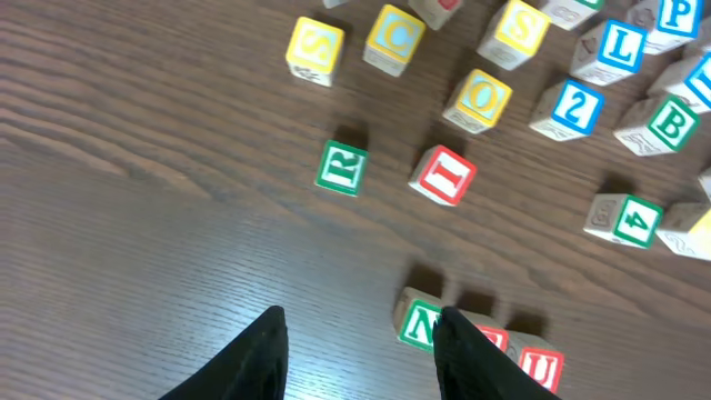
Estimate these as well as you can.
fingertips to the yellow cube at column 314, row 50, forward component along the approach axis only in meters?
0.174 meters along the approach axis.
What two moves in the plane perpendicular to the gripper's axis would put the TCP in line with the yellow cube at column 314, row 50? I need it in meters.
Shift 0.027 meters to the left and 0.057 meters up.
